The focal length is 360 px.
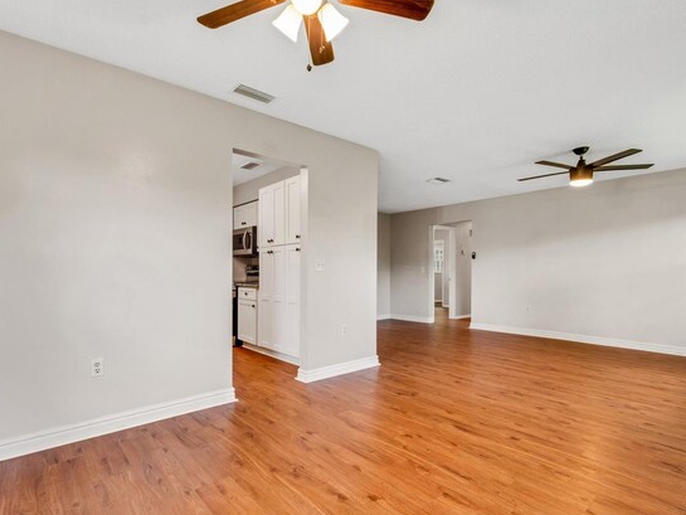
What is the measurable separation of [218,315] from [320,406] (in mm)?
1125

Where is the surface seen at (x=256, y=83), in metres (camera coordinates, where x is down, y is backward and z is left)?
(-1.31, -2.75, 0.65)

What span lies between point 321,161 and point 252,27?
1722 mm

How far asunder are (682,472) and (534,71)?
2615 millimetres

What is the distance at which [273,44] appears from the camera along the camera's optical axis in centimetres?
227

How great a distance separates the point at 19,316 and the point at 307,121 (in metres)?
2.62

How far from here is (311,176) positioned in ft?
12.1

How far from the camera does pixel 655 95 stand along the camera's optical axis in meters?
2.83

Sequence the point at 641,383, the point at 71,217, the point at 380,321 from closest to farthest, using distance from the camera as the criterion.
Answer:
1. the point at 71,217
2. the point at 641,383
3. the point at 380,321

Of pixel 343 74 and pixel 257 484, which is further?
pixel 343 74

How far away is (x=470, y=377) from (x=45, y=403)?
3.59m

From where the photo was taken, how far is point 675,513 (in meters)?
1.70

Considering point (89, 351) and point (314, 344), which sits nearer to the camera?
point (89, 351)

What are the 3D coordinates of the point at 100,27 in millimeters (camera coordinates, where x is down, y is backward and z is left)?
(-1347, -2140, 1421)

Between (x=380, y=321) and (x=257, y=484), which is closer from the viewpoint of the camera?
(x=257, y=484)

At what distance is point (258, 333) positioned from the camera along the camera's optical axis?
4.77m

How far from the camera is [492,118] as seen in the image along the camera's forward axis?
336 cm

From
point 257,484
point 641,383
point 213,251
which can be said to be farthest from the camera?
point 641,383

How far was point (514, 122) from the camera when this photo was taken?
343 centimetres

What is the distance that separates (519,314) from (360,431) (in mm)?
4981

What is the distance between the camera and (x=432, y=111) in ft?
10.6

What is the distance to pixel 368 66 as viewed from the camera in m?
2.50

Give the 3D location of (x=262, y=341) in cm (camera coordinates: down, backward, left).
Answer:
(108, -468, 103)
